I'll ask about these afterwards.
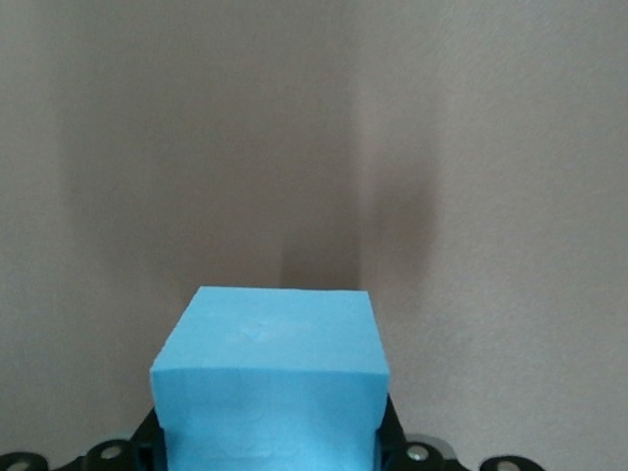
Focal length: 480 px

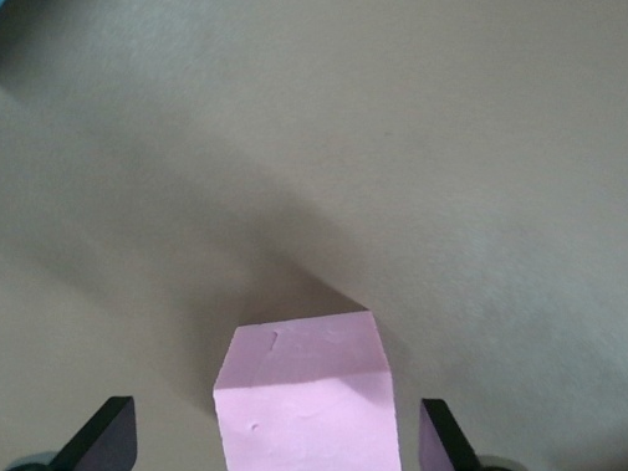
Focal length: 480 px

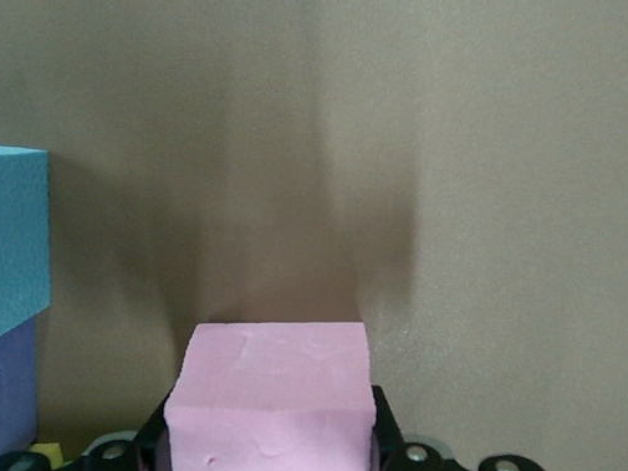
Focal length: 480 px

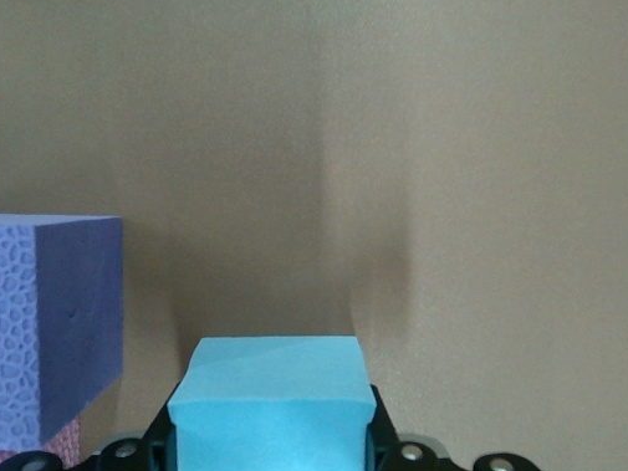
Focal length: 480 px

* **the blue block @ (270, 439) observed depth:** 12.6 centimeters.
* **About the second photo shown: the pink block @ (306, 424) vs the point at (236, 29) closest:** The pink block @ (306, 424).
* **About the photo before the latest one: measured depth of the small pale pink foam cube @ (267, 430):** 12.8 centimeters.
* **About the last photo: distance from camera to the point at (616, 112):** 18.0 centimeters.
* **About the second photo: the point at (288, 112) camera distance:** 20.5 centimeters.
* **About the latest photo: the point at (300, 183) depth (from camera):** 17.9 centimeters.
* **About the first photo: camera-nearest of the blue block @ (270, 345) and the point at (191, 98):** The blue block @ (270, 345).
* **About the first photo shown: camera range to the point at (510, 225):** 18.0 centimeters.
